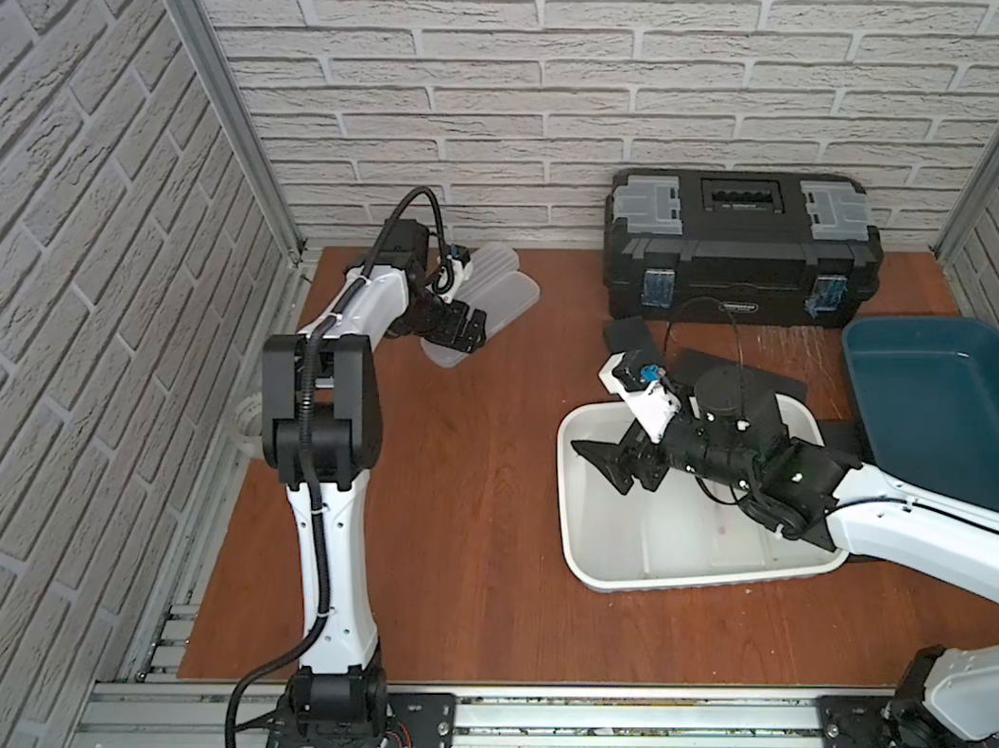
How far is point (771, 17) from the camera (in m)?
0.950
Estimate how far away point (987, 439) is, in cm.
99.9
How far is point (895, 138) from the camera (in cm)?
110.5
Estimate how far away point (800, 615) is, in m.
0.844
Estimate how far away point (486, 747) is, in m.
0.751
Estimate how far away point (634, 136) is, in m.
1.105
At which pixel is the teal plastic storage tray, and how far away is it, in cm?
(958, 416), 105.0 cm
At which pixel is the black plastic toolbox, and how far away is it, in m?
(698, 246), 0.996 m
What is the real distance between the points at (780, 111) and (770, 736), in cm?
85.0
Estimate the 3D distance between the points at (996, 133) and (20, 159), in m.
1.275
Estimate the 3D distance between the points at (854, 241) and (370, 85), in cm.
75.8
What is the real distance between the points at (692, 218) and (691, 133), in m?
0.164
